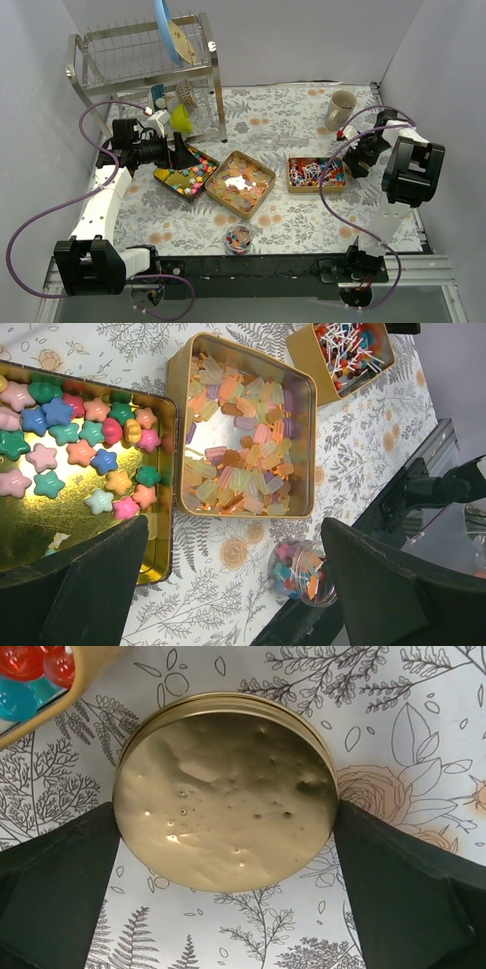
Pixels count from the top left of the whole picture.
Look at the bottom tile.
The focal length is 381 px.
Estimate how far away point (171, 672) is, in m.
0.125
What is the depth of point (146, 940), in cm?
19.4
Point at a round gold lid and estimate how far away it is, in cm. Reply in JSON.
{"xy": [211, 767], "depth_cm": 13.0}
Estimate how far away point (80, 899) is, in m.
0.109
